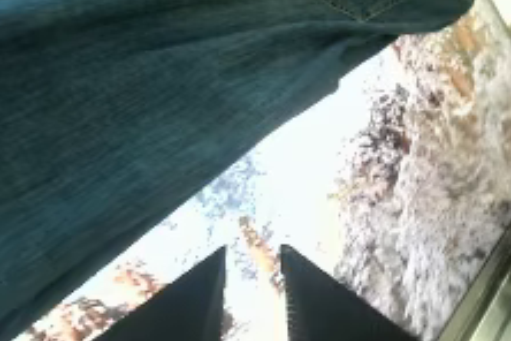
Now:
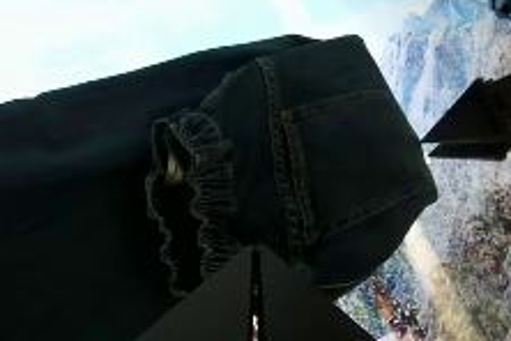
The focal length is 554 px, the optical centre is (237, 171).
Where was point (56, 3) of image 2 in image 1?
out of view
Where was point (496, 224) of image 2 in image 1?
[382, 141]
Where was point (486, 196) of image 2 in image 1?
[370, 109]
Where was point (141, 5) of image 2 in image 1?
out of view
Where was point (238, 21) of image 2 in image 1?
out of view
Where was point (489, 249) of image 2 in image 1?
[378, 171]
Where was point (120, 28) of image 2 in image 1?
out of view
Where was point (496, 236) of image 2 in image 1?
[383, 154]
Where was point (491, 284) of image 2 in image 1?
[384, 211]
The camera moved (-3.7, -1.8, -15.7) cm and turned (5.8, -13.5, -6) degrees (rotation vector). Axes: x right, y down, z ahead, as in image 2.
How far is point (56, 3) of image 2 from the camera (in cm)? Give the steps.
In image 1: out of view, so can't triangulate
Estimated depth: about 57.3 cm
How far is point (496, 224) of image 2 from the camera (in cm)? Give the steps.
In image 1: (382, 141)
Lens distortion: small
Corrected for the turn = (382, 141) rotated by (-5.8, 13.5, 6) degrees = (533, 221)
Shift in x = 533 - 496 = 37 px
Pixels from centre = 533 - 237 = 296 px
Depth = (focal length * move right - pixels from centre * move ahead) / shift = (554 * (-3.7) - 296 * (-15.7)) / 37 = (-2049.8 - (-4647.2)) / 37 = 2597.4 / 37 = 70.2 cm
